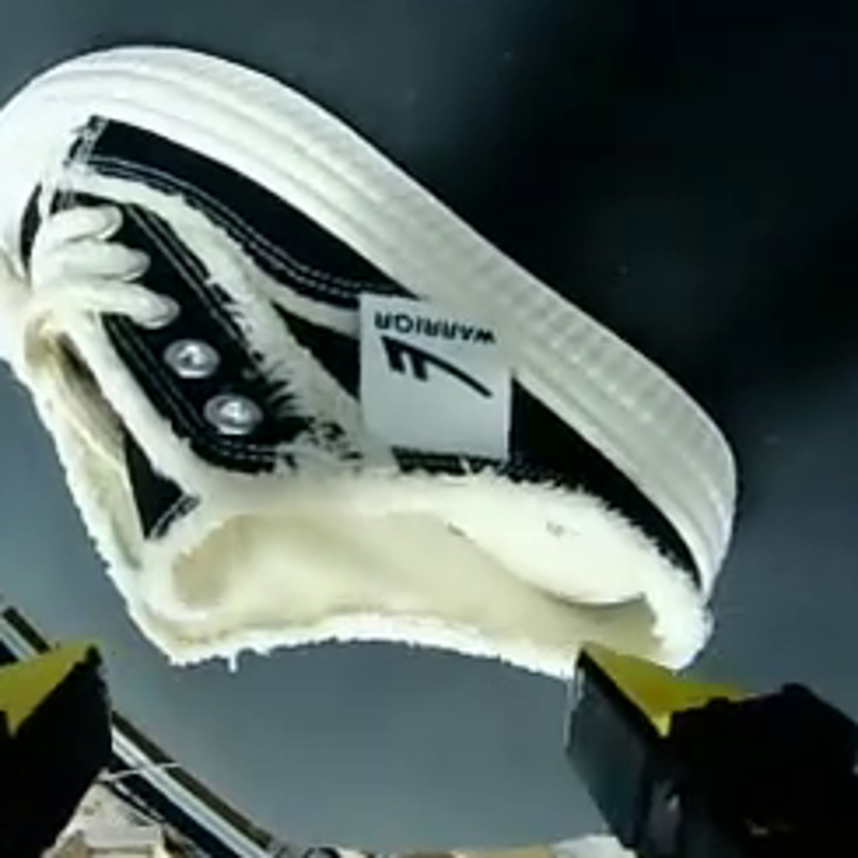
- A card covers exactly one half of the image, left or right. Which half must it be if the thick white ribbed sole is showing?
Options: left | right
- right
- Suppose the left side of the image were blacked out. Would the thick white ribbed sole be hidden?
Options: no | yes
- yes
